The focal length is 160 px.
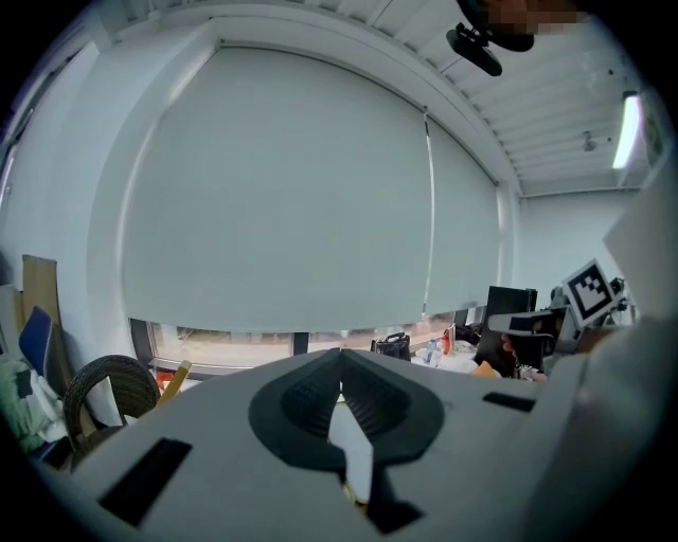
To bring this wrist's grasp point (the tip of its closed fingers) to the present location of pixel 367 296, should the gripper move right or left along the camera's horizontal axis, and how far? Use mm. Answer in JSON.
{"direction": "right", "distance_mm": 149}

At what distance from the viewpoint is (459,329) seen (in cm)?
130.8

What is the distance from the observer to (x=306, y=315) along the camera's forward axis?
2.386 feet

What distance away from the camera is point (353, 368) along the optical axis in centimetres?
9.5

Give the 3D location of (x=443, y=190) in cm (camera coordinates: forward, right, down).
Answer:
(108.8, 86.2, -65.8)

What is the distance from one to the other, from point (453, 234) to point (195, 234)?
5.566ft

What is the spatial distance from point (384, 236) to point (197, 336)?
1.27m

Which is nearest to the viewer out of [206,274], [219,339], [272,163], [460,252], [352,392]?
[352,392]

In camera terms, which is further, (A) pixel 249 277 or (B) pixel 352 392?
(A) pixel 249 277

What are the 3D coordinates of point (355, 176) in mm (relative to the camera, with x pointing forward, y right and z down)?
(778, 93, -503)

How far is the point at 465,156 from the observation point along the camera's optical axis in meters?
1.29

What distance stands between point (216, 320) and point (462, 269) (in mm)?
1797

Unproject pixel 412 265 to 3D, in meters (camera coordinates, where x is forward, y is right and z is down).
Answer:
(0.965, 0.477, -0.032)

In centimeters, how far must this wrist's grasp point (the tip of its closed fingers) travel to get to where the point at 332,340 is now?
109.4

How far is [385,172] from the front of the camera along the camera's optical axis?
2.785 feet

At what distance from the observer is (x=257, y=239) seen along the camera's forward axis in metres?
0.63

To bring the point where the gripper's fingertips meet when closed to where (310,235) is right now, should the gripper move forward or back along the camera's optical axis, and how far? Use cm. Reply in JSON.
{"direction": "forward", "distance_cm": 60.2}

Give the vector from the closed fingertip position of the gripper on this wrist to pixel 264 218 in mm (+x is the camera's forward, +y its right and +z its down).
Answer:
(521, -323, -275)

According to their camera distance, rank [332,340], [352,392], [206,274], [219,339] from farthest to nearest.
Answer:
[332,340]
[219,339]
[206,274]
[352,392]

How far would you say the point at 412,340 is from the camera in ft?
4.53

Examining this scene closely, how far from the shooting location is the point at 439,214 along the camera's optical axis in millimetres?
1064

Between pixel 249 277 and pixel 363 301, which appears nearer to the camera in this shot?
pixel 249 277

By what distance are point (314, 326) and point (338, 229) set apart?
0.49m

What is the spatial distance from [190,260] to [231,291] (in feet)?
0.73

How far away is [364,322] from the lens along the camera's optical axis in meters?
0.85

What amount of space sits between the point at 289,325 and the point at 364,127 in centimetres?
120.3
